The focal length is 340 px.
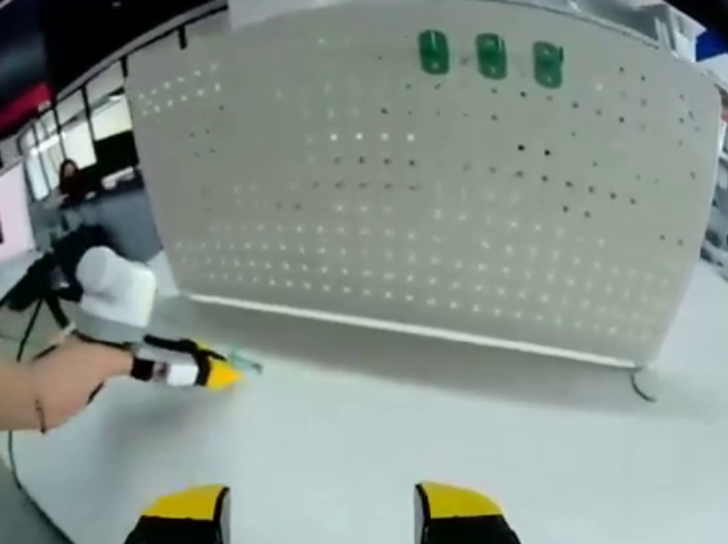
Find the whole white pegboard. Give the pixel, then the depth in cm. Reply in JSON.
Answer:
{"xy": [444, 172], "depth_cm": 31.1}

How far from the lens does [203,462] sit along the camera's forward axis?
0.246 meters

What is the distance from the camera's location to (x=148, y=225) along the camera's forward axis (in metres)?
2.012

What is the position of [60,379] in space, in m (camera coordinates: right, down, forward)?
(-0.239, 0.075, 0.180)

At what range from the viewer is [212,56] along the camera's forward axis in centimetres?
30.0

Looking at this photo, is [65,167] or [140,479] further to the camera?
[65,167]

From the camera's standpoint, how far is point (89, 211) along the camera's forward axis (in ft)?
6.556

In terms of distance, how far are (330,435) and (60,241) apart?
288.5cm

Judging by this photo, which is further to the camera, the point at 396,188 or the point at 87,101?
the point at 87,101

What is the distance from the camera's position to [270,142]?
0.341m

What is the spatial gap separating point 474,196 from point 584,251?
12.9 centimetres

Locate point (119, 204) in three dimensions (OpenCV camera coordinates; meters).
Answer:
(-1.694, -0.562, 1.948)

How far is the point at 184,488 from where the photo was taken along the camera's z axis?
220 mm

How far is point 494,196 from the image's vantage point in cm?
30.8

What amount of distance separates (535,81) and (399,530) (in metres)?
0.388

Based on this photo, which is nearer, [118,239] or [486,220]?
[486,220]

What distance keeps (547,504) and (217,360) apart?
34.8cm

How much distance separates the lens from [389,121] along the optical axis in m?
0.301
